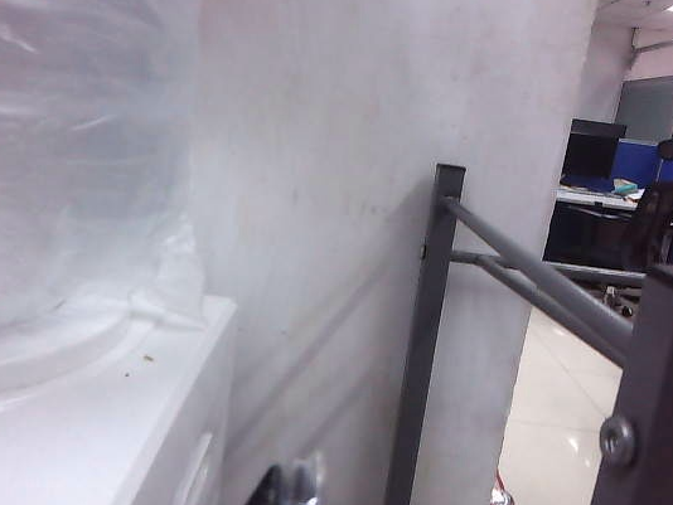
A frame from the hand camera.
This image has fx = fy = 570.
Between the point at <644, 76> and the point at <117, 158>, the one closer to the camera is the point at <117, 158>.
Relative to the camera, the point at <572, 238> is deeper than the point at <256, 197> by 3940 mm.
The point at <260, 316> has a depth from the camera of 493 mm.
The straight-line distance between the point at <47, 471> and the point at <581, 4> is 452 mm.
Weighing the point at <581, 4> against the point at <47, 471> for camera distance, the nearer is the point at <47, 471>.
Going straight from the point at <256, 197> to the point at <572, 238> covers 4364 mm.
